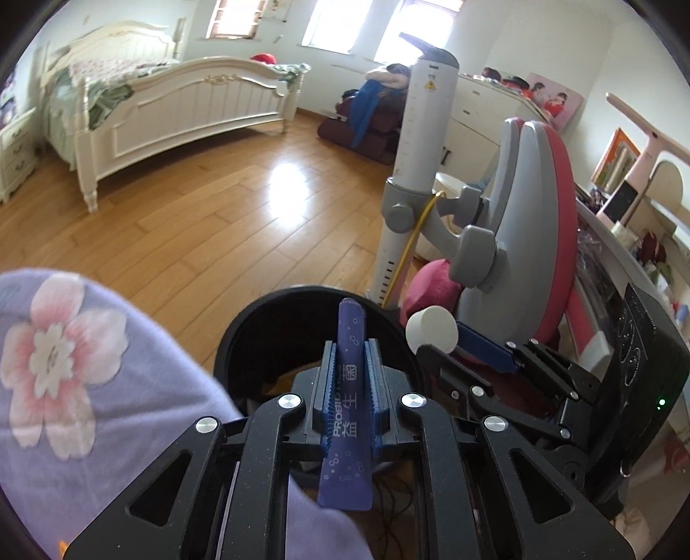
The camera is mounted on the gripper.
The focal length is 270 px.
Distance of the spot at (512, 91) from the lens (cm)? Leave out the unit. 116.5
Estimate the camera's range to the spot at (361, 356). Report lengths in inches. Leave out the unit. 4.8
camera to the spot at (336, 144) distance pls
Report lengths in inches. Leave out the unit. 88.0
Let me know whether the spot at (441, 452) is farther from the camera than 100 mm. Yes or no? No.
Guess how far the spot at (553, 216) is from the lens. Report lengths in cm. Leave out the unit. 22.6
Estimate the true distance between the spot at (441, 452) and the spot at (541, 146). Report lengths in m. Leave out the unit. 0.333
